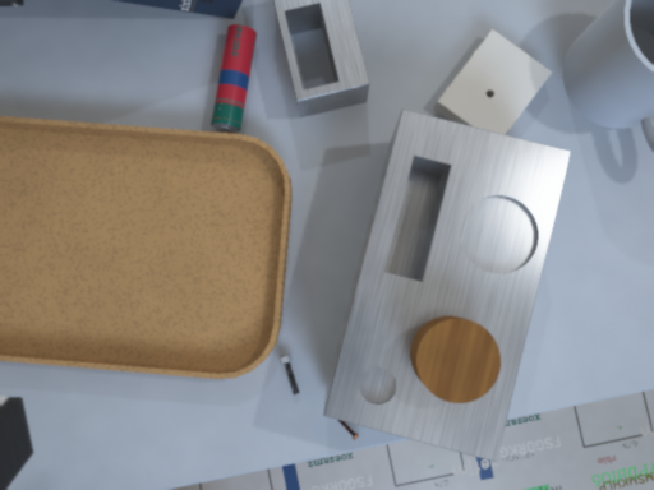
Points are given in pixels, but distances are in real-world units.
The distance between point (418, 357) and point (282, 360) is 12.6 centimetres.
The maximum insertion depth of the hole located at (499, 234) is 0.4 centimetres.
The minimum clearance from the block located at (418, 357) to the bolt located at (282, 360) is 1.8 centimetres.
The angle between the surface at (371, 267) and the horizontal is 1°.
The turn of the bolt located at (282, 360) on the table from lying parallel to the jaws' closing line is 72°.
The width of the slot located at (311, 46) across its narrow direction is 2.4 centimetres.
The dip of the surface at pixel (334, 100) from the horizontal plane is 90°.
